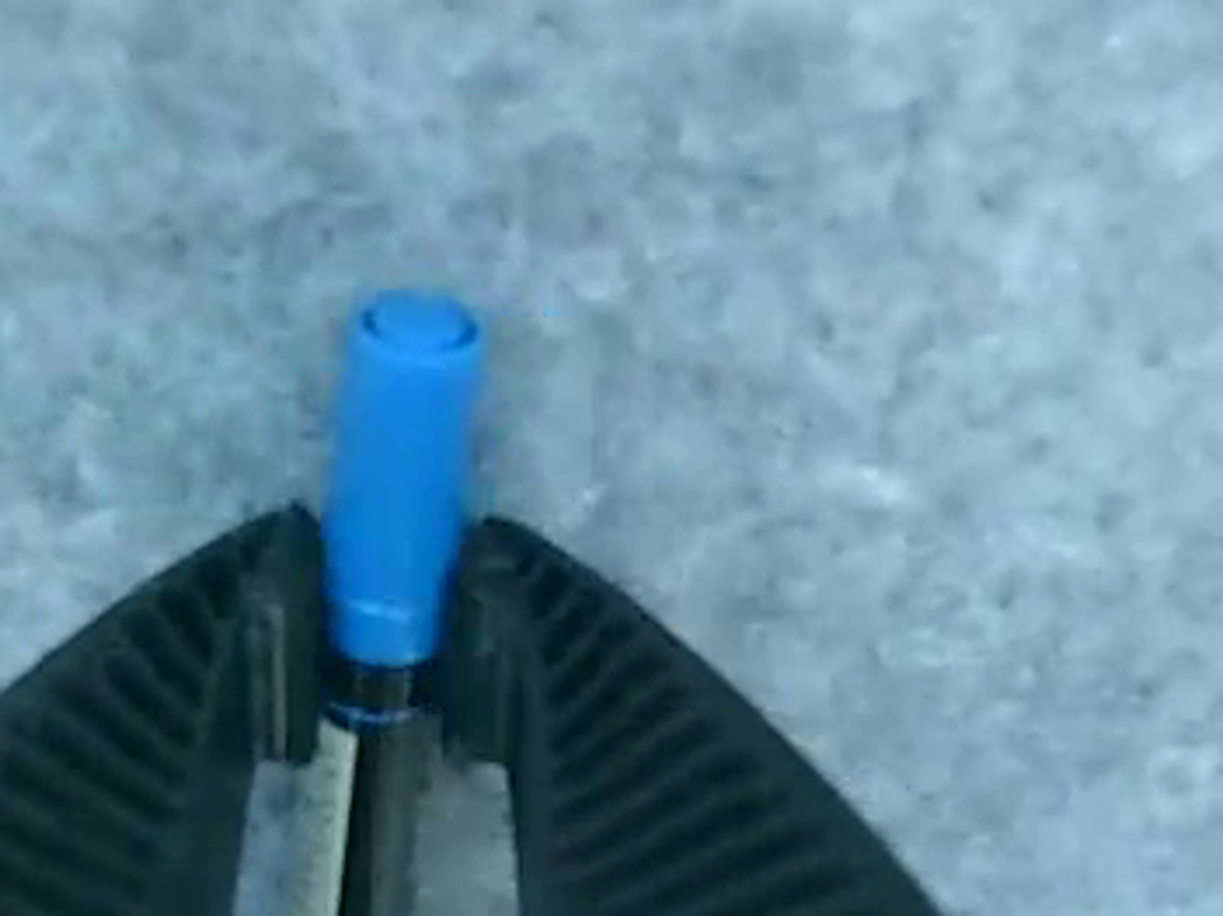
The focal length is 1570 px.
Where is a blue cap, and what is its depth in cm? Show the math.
Position in the image: (412, 346)
Opposite edges: (377, 665), (421, 295)
Span in pixels = √((421 − 377)² + (665 − 295)²) = 373 px
Actual span ≈ 2.7 cm
Distance from the camera = focal length × actual span / span in pixels = 1570 × 2.7 / 373 = 11.4 cm
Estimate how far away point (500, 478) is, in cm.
11.4
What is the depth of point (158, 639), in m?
0.104
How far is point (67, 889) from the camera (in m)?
0.086
